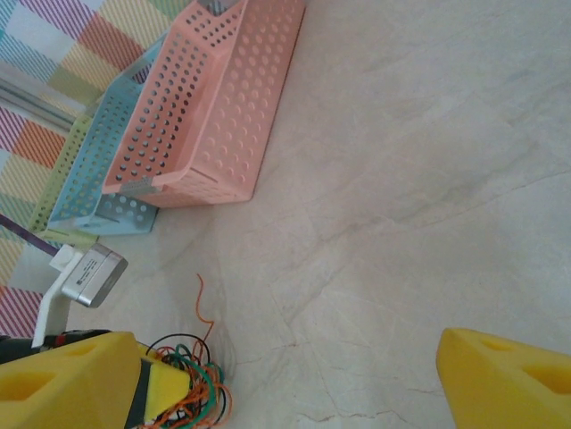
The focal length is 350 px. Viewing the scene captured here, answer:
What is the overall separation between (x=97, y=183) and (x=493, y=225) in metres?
0.625

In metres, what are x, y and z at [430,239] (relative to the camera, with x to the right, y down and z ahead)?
(0.093, 0.015, 0.219)

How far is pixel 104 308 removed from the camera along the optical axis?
0.508 metres

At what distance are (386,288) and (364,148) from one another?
0.116 meters

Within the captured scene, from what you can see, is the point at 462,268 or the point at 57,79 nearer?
the point at 462,268

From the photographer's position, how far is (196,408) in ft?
0.867

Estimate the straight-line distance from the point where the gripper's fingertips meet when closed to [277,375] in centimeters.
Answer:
18.7

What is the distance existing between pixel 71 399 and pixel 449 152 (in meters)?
0.237

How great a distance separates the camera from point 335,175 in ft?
0.965

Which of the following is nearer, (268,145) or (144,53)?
(268,145)

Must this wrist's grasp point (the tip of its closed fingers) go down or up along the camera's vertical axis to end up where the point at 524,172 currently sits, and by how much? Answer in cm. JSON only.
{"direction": "up", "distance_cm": 6.0}

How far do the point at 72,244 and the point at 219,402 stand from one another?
54.3 cm

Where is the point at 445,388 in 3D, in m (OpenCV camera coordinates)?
(0.043, 0.045, 0.091)

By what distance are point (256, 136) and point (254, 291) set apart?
0.158 m

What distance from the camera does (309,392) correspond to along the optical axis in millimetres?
236

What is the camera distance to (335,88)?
1.099 ft

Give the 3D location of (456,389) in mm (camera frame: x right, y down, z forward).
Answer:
(43, 42, 85)

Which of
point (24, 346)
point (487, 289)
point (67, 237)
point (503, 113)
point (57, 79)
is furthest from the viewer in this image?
point (57, 79)

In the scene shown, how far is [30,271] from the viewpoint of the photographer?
2.336 feet

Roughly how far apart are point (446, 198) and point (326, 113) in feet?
0.501

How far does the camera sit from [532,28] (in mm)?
224

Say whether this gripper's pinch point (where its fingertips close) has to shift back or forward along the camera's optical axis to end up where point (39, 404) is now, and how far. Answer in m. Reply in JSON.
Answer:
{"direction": "back", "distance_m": 0.033}

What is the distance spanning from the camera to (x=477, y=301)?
188mm

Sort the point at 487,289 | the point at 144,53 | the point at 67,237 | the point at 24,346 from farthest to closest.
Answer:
the point at 67,237 → the point at 144,53 → the point at 24,346 → the point at 487,289

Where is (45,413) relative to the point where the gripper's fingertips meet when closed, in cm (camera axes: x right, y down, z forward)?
(-4.3, -0.1, -3.2)

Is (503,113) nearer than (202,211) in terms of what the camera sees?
Yes

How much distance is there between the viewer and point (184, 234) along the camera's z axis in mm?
430
